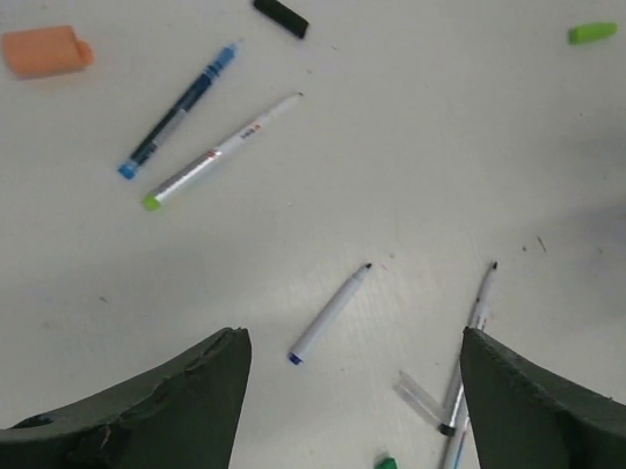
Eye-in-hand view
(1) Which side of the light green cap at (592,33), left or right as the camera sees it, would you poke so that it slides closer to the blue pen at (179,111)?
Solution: right
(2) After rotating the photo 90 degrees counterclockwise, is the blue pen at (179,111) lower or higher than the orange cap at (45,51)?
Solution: higher
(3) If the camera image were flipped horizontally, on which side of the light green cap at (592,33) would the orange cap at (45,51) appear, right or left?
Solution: right
